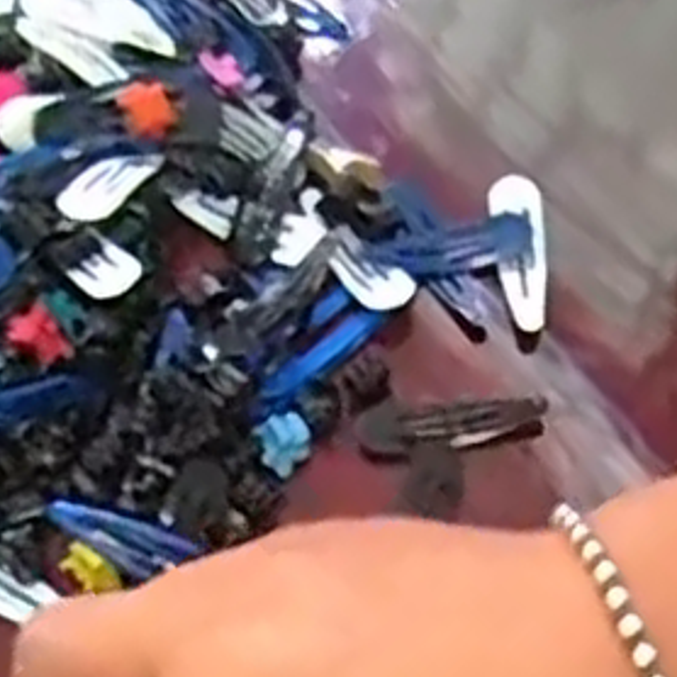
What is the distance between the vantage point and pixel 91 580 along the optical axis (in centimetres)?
35.1

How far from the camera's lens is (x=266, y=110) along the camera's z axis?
1.343 ft

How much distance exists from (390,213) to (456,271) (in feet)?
0.08

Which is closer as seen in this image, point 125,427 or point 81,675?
point 81,675

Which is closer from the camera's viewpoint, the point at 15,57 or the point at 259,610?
the point at 259,610

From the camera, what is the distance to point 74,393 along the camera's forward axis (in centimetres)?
36.8

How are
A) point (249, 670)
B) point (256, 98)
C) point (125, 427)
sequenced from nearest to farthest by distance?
point (249, 670) → point (125, 427) → point (256, 98)

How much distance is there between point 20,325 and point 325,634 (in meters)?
0.14

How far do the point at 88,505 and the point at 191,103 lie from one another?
0.11 m

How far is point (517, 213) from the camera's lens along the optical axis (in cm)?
39.6

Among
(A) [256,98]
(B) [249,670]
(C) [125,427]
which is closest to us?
(B) [249,670]

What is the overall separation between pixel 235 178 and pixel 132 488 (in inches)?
3.61

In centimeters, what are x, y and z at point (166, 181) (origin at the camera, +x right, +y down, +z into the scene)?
(-4.4, -4.1, 39.3)

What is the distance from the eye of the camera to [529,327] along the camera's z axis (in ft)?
1.24

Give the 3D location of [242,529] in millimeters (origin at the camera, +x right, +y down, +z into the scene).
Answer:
(-23, 46, 354)

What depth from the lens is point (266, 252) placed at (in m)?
0.39

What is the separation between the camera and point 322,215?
1.301 ft

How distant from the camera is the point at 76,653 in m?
0.29

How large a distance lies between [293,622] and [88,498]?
0.328ft

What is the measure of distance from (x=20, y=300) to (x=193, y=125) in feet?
0.22

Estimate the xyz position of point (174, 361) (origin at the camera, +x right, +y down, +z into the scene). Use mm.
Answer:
(-40, 6, 369)

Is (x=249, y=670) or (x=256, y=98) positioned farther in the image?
(x=256, y=98)

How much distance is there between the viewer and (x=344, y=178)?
401 mm
